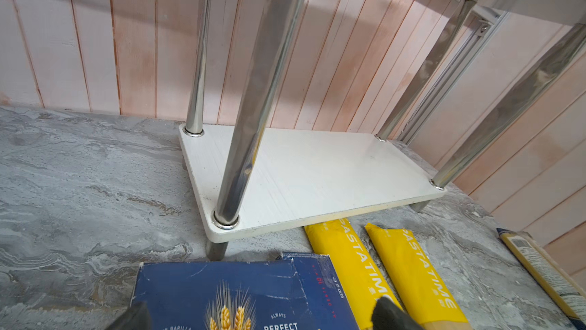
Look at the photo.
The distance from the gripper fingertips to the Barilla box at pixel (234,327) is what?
The fingertips are 3.5 inches from the Barilla box at pixel (234,327).

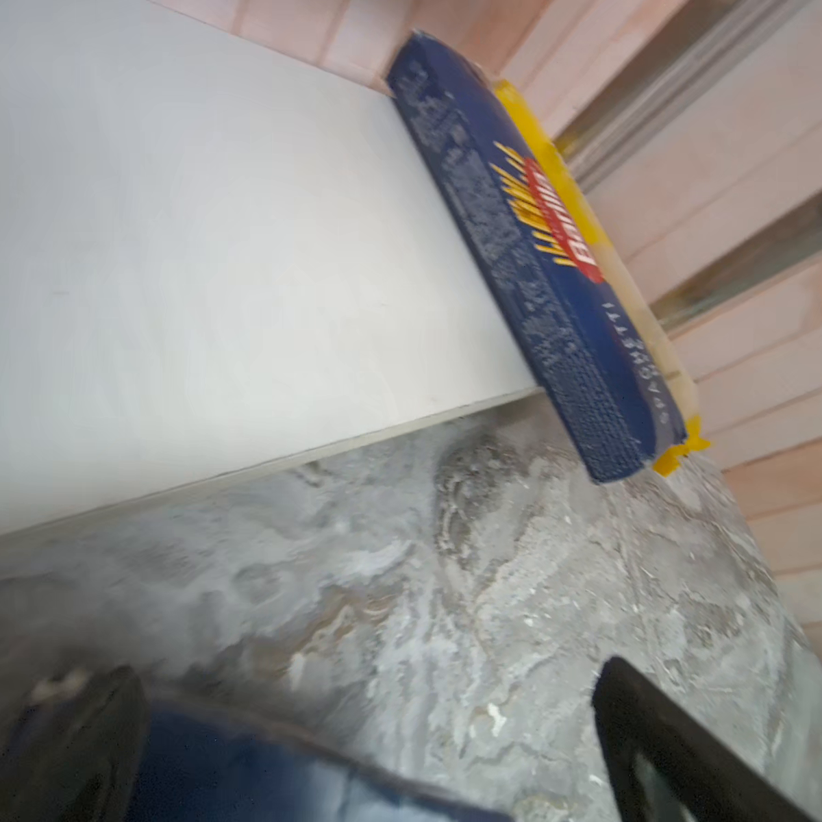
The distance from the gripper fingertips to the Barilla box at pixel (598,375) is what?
The fingertips are 7.5 inches from the Barilla box at pixel (598,375).

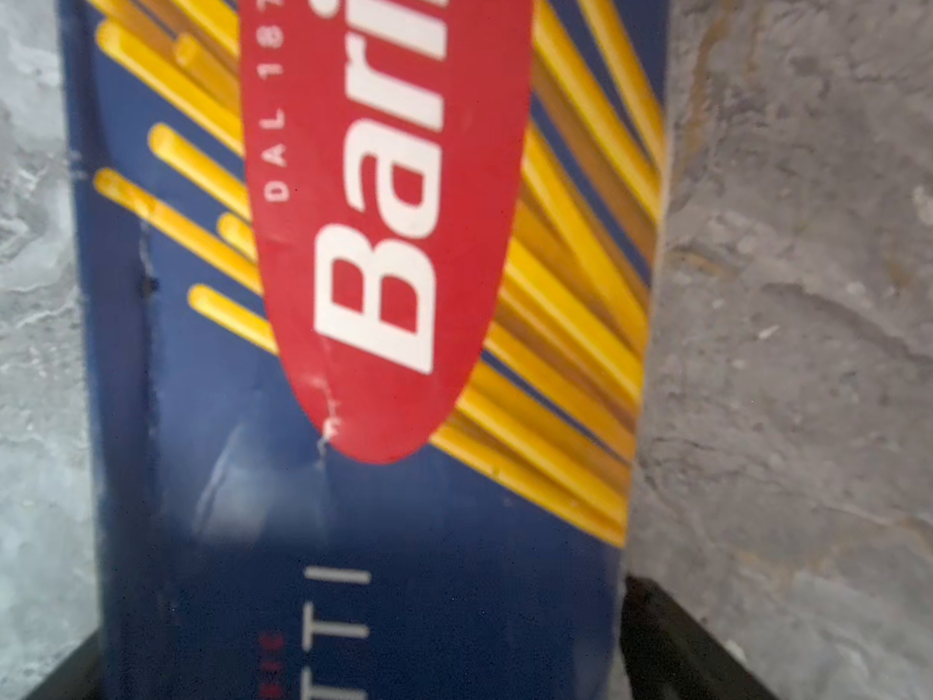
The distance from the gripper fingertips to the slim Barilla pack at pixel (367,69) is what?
The fingertips are 3.4 inches from the slim Barilla pack at pixel (367,69).

